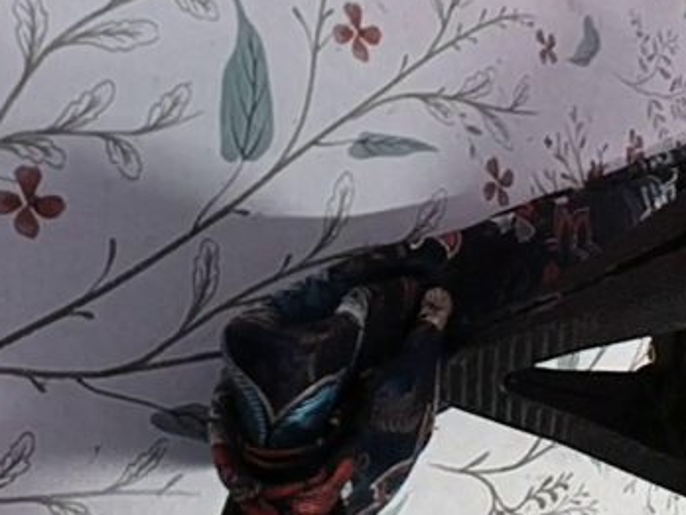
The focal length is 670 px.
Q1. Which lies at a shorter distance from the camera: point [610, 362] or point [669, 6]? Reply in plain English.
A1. Point [610, 362] is closer to the camera.

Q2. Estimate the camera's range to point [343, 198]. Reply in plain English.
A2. Looks like 0.153 m.

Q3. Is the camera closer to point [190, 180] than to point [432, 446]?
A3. yes

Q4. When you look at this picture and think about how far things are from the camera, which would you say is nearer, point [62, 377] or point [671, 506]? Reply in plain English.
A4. Point [62, 377], by the look of it.

